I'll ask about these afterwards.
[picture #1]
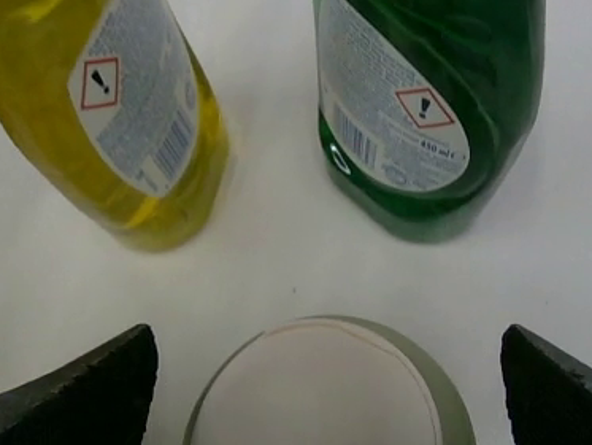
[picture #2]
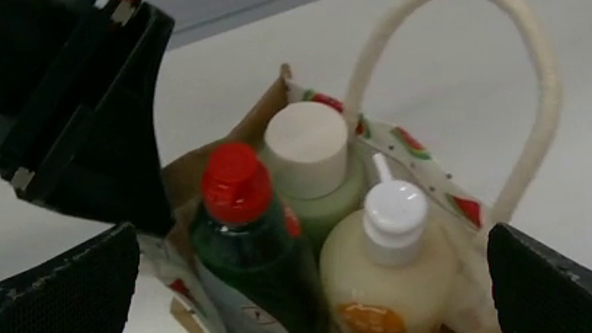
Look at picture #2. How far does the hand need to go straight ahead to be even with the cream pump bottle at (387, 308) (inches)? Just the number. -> 1.9
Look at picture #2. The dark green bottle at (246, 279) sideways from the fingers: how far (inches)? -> left: 1.3
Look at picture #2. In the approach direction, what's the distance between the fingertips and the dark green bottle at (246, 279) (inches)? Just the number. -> 2.0
